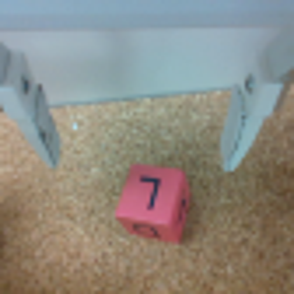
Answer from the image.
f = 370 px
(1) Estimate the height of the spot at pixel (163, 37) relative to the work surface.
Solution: 5.6 cm.
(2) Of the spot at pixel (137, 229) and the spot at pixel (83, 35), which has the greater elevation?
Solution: The spot at pixel (83, 35).
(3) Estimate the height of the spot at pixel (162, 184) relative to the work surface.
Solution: 3.6 cm.
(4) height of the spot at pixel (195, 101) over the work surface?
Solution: 0.0 cm.
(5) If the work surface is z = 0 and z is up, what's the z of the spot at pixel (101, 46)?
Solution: 5.5 cm.
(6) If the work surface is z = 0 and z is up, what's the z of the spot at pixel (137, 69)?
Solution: 3.0 cm.
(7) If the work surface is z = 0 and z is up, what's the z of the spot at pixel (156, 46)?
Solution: 5.0 cm.
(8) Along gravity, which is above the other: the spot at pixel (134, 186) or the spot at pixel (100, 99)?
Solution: The spot at pixel (134, 186).
